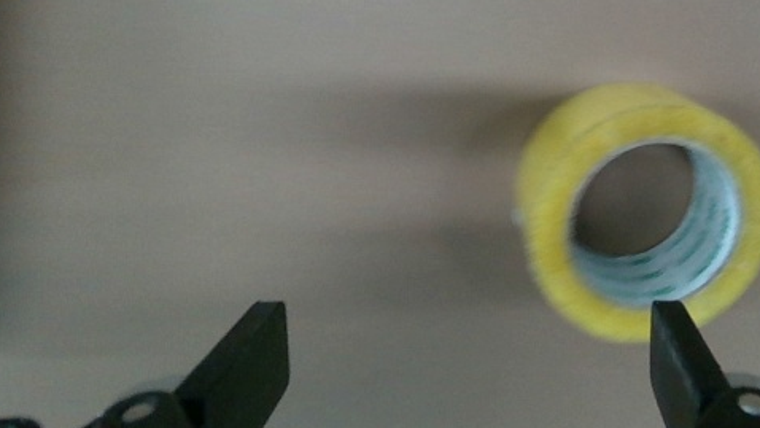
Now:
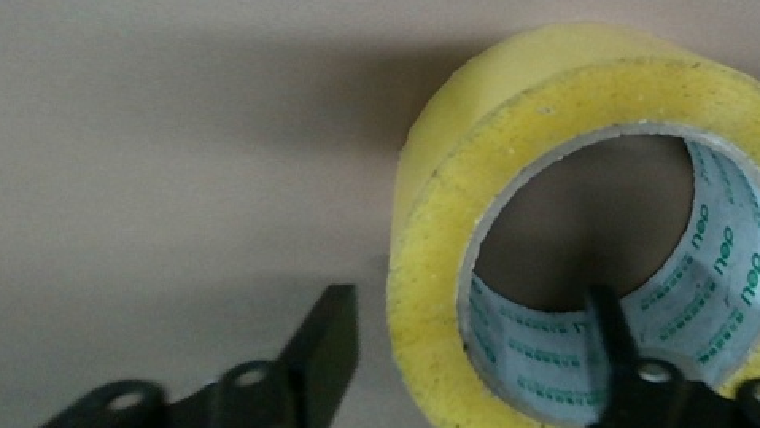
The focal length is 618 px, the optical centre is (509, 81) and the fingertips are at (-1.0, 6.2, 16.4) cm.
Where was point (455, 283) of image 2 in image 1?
[565, 225]
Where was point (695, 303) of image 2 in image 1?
[696, 243]
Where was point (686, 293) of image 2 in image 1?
[691, 239]
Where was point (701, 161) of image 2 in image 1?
[693, 158]
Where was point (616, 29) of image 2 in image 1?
[640, 86]
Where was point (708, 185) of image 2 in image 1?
[698, 172]
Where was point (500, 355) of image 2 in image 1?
[589, 259]
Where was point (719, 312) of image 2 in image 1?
[709, 246]
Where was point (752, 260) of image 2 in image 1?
[724, 213]
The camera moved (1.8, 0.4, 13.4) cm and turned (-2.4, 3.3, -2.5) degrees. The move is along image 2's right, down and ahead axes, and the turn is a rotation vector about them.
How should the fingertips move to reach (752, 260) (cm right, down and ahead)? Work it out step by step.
Match in image 1: (724, 213)
Lens distortion: small
Without the rotation = (724, 213) rotated by (2.4, -3.3, 2.5) degrees = (678, 192)
Parallax in x = 678 - 752 = -74 px
Pixels from centre = 678 - 509 = 169 px
Depth = (focal length * move right - pixels from centre * move ahead) / parallax = (618 * 1.8 - 169 * 13.4) / (-74) = (1112.4 - 2264.6) / (-74) = -1152.2 / (-74) = 15.6 cm
Right of the camera = (x - centre x) * depth / focal length = (752 - 509) * 15.6 / 618 = 6.1 cm
Down from the camera = (y - centre y) * depth / focal length = (260 - 81) * 15.6 / 618 = 4.5 cm
From the fingertips = (right, down, depth) - fingertips = (6.1, 4.5, 15.6) - (-1.0, 6.2, 16.4) = (7.1, -1.7, -0.8) cm
Would closing now pinch that exact spot? no
